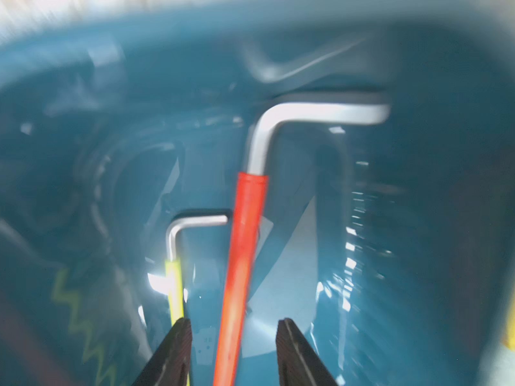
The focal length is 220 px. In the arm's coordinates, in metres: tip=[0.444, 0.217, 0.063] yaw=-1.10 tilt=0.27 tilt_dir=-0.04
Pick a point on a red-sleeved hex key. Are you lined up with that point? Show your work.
Red-sleeved hex key: at (243, 254)
Spot straight below the gripper: (231, 289)
Gap right in the picture ≈ 0.006 m
Gap up in the picture ≈ 0.019 m
Picture right, in the arm's axes = (cos(yaw), sin(yaw)) = (cos(-1.10), sin(-1.10)) = (0.454, -0.891)
Picture up, in the arm's axes = (-sin(yaw), cos(yaw)) = (0.891, 0.454)
Move = gap right × picture right + gap up × picture up = 0.006 × (0.454, -0.891) + 0.019 × (0.891, 0.454) = (0.020, 0.003) m
Goal = tip + move = (0.444, 0.217) + (0.020, 0.003) = (0.464, 0.220) m
Distance to move = √(0.020² + 0.003²) = 0.02022 m
Lined up (within 0.02 m)? 0.02022 ≥ 0.02, so no
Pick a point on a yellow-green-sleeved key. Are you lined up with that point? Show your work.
Yellow-green-sleeved key: at (175, 283)
Spot straight below the gripper: (231, 289)
Gap right in the picture ≈ -0.030 m
Gap up in the picture ≈ 0.000 m
Picture right, in the arm's axes = (cos(yaw), sin(yaw)) = (cos(-1.10), sin(-1.10)) = (0.454, -0.891)
Picture up, in the arm's axes = (-sin(yaw), cos(yaw)) = (0.891, 0.454)
Move = gap right × picture right + gap up × picture up = -0.030 × (0.454, -0.891) + 0.000 × (0.891, 0.454) = (-0.014, 0.027) m
Goal = tip + move = (0.444, 0.217) + (-0.014, 0.027) = (0.430, 0.244) m
Distance to move = √((-0.014)² + 0.027²) = 0.030 m
Lined up (within 0.02 m)? 0.030 ≥ 0.02, so no
